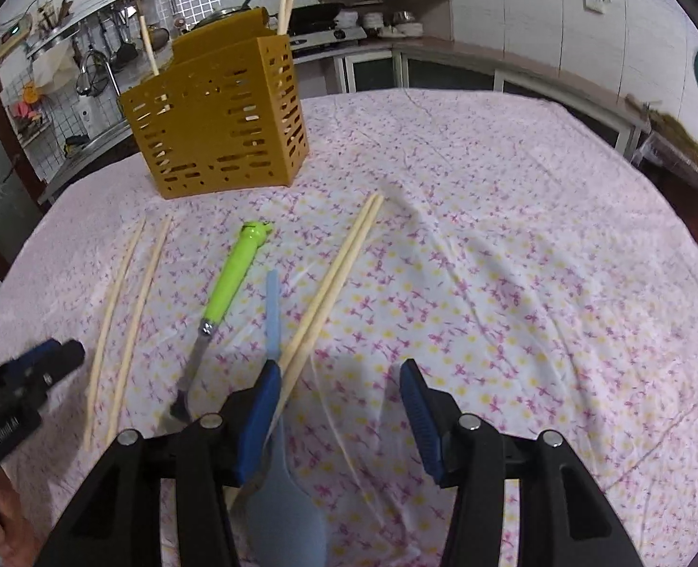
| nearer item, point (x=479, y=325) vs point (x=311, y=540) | point (x=311, y=540) |
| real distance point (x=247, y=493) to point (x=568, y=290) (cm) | 20.5 |
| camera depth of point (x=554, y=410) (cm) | 10.6 |
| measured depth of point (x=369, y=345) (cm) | 14.3 |
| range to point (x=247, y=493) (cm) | 9.7 |
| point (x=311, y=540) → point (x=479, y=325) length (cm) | 12.9 |
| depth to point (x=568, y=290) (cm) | 14.6 |
